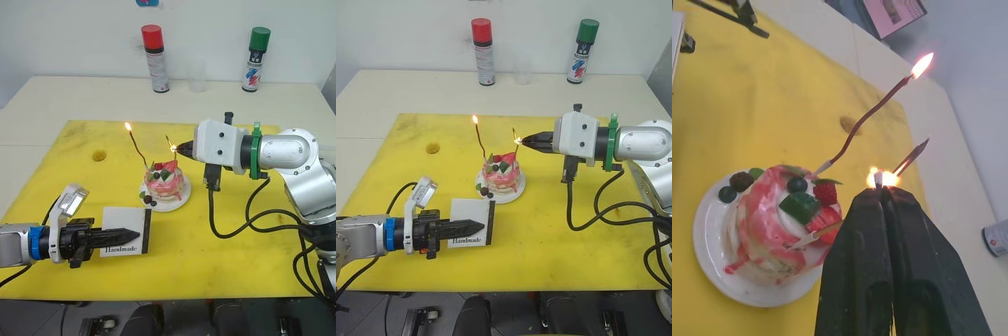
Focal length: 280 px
How much more distant from the viewpoint is pixel column 813, row 237 than the match located at column 878, row 178 in cm?
~6.8 cm
Need the closer of pixel column 951, row 91 and pixel column 757, row 218 to the camera.
Pixel column 757, row 218
Camera distance of pixel column 785, row 146 in cm?
~31.6 cm
I'm wondering how far pixel column 757, row 218 is from the match located at column 878, row 178. I need it in cm.
~10.4 cm
Roughly how far is pixel column 785, row 146 from pixel column 970, row 240 in the actual scene in cm?
~39.0 cm
Which has more distance from the camera: pixel column 857, row 232 or pixel column 970, row 240?
Pixel column 970, row 240
So how far away from us is pixel column 683, row 246 in this picture in cm?
~20.7 cm
Pixel column 683, row 246 from pixel column 857, row 232, distance in cm?
~18.6 cm
